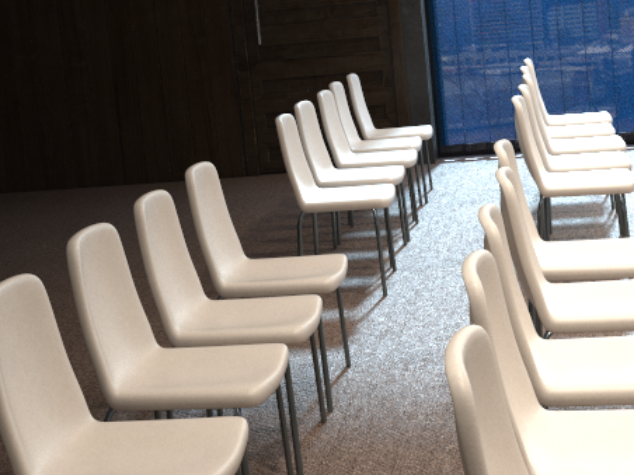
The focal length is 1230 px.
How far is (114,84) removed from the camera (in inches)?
408

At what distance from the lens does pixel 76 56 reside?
10.4 meters

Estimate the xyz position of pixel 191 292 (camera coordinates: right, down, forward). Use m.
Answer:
(-0.43, 0.18, 4.29)

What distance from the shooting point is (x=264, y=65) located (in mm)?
10124

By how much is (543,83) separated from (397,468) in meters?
6.49

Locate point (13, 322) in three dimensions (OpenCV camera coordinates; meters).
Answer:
(-0.74, 0.20, 3.02)

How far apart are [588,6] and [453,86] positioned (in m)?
1.26

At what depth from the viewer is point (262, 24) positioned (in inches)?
397

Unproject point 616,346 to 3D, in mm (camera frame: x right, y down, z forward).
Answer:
(824, 296, 3445)

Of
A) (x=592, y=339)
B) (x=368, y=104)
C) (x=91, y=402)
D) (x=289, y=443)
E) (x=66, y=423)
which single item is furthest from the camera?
(x=368, y=104)

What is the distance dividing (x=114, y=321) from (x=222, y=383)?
43cm

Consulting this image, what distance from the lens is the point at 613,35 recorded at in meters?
9.75

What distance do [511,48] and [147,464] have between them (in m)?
7.52

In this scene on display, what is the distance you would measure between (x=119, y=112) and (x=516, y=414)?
7969 mm

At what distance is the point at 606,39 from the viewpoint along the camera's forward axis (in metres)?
9.80

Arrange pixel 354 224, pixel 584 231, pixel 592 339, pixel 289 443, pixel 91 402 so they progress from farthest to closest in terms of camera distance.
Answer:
1. pixel 354 224
2. pixel 584 231
3. pixel 91 402
4. pixel 289 443
5. pixel 592 339

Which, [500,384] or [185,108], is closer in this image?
[500,384]

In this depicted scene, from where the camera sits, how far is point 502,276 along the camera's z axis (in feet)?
10.2

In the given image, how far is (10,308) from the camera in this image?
300 centimetres

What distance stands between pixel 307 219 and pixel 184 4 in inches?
111

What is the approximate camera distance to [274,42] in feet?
33.0

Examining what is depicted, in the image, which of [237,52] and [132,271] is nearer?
[132,271]
